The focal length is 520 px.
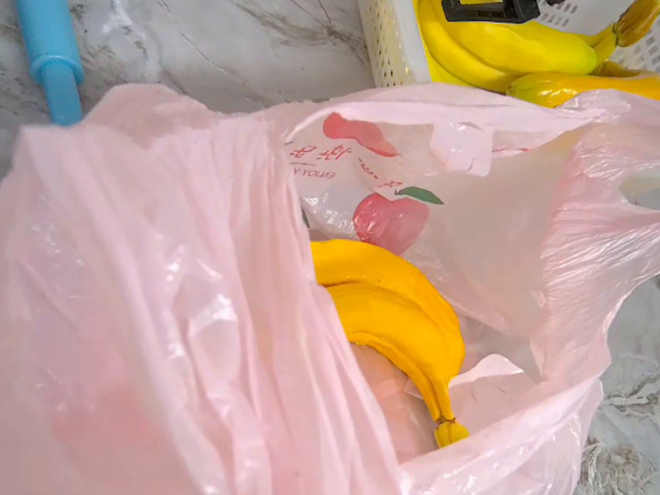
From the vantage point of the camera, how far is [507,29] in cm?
43.2

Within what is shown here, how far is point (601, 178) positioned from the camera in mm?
228

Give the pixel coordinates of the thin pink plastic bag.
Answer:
[128,385]

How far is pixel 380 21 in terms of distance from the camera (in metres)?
0.46

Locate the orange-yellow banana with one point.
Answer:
(394, 319)

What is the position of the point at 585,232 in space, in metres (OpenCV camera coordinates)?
(0.115, -0.005, 0.235)

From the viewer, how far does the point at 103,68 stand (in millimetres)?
392

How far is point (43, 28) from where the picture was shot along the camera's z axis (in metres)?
0.35

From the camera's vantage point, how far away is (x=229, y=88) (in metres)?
0.43

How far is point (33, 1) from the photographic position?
14.12 inches

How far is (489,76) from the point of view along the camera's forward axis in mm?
456

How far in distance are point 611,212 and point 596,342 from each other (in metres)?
0.06

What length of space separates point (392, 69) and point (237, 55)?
0.12m

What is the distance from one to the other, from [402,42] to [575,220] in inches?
7.42

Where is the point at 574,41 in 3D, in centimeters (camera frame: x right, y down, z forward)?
(20.1, -15.2, 45.6)
